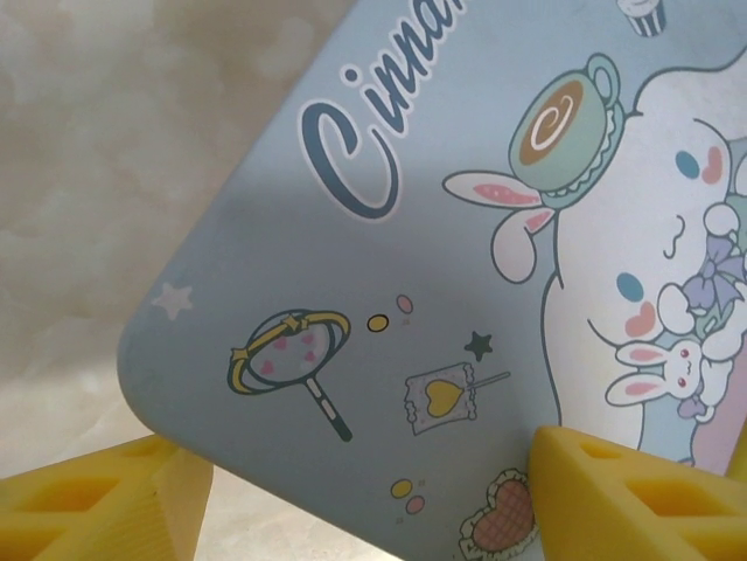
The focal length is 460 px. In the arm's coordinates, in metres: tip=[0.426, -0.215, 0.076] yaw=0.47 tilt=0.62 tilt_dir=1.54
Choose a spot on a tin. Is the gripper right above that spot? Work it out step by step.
Tin: pixel (384, 269)
Spot straight below the gripper: (369, 452)
Gap right in the image ≈ -0.002 m
Gap up in the image ≈ 0.036 m
Image right, in the arm's axes = (cos(yaw), sin(yaw)) = (cos(0.47), sin(0.47)) = (0.892, 0.453)
Image up, in the arm's axes = (-sin(yaw), cos(yaw)) = (-0.453, 0.892)
Move = gap right × image right + gap up × image up = -0.002 × (0.892, 0.453) + 0.036 × (-0.453, 0.892) = (-0.018, 0.031) m
New position = tip + move = (0.426, -0.215) + (-0.018, 0.031) = (0.408, -0.184) m
Distance to move = √((-0.018)² + 0.031²) = 0.036 m
Lined up (within 0.02 m)? 0.036 ≥ 0.02, so no
